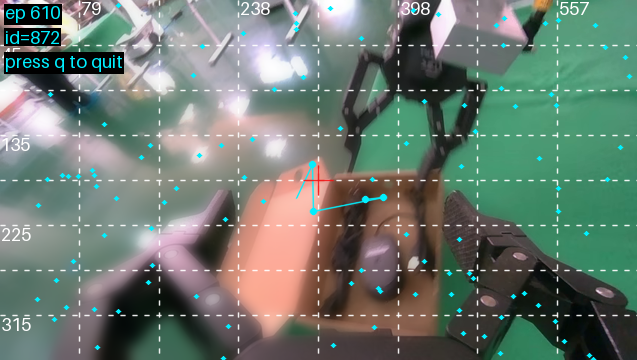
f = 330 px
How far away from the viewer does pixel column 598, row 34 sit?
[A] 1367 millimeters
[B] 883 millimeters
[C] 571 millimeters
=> C
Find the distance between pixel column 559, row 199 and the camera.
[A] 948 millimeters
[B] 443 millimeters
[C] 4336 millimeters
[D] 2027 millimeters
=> B
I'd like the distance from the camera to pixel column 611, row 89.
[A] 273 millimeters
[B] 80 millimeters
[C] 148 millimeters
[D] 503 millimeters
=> D
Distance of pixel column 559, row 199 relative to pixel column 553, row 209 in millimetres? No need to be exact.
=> 17 millimeters
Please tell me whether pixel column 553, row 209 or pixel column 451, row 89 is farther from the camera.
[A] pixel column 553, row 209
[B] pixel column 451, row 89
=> A
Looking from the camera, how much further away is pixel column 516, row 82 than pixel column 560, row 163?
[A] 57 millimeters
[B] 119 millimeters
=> B
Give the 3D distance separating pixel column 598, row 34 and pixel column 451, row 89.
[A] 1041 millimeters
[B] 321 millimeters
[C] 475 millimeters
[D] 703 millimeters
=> C
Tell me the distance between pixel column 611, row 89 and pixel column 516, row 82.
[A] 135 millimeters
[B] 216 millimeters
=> A
